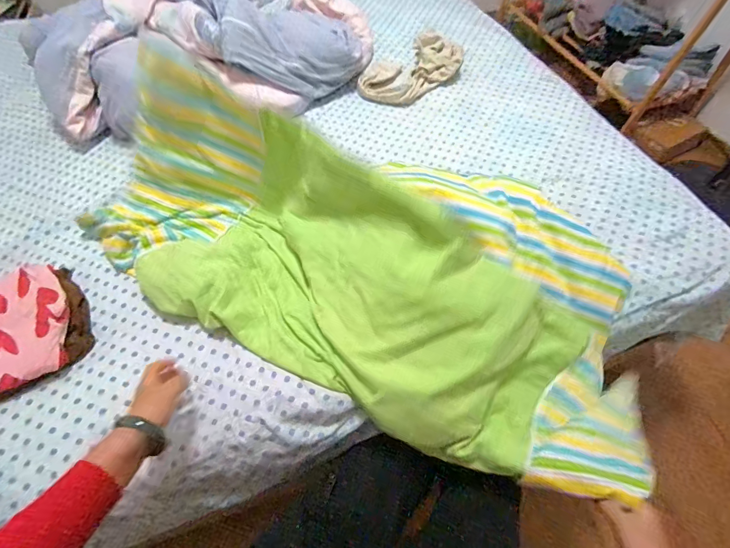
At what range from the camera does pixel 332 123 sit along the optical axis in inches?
37.82

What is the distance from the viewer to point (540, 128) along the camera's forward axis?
926mm

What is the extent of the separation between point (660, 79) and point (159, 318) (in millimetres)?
1961

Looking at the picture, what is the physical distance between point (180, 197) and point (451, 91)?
76.6 cm

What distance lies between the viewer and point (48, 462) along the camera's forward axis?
1.799 ft

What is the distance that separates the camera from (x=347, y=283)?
61.8 centimetres

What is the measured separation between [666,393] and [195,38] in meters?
1.588

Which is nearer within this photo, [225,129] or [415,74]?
[225,129]

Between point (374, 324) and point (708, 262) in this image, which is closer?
point (374, 324)

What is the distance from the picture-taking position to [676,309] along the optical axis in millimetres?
700

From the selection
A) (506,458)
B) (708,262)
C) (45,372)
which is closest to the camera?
(506,458)

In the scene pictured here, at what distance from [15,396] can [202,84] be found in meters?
0.624

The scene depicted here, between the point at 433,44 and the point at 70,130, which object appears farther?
the point at 433,44

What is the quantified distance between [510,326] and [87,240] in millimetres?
886

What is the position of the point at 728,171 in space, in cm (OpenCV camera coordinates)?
(143.7, -40.6, 144.4)

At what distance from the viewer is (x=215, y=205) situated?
2.688ft

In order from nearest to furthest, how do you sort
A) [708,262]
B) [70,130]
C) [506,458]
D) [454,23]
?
[506,458]
[708,262]
[70,130]
[454,23]

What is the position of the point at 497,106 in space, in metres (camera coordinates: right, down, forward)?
(0.359, -0.454, 0.991)

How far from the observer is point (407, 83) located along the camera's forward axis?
1.012m

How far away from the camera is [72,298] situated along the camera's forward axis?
0.671m

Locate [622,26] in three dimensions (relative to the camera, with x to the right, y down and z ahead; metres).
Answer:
(1.168, -1.120, 1.653)

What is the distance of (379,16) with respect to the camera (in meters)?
1.278

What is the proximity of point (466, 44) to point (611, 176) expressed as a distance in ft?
2.162
